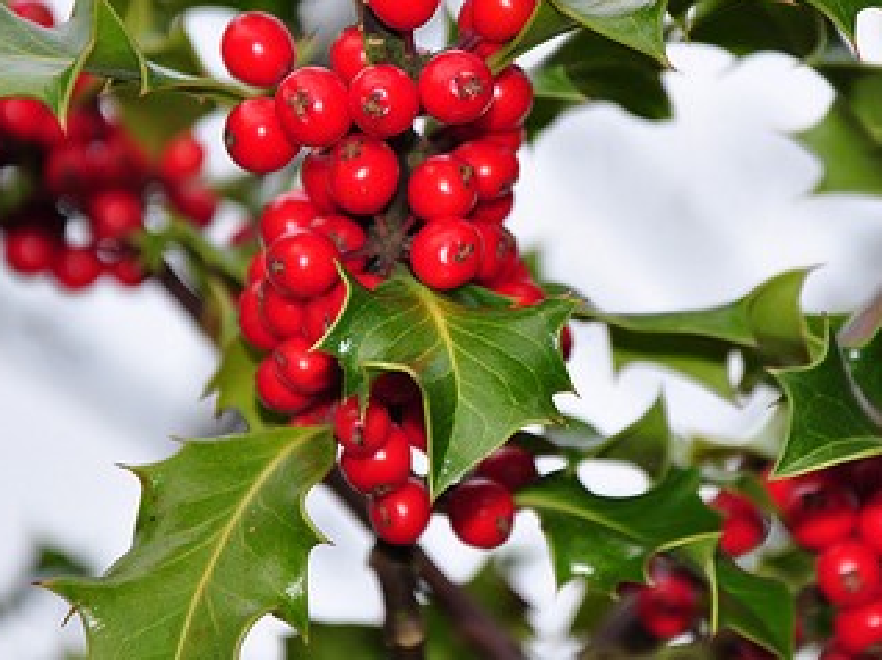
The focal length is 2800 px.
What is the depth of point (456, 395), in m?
0.33
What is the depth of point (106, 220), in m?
0.48
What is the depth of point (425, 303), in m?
0.34
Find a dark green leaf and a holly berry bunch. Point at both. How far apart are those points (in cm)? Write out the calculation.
Dark green leaf: at (456, 364), depth: about 33.2 cm
Holly berry bunch: at (384, 214), depth: about 35.7 cm
Gap in the image plane: about 2.1 cm
Depth gap = 35.7 - 33.2 = 2.5 cm
Straight-line distance = sqrt(gap in the image plane^2 + depth gap^2) = sqrt(2.1^2 + 2.5^2) = 3.3 cm
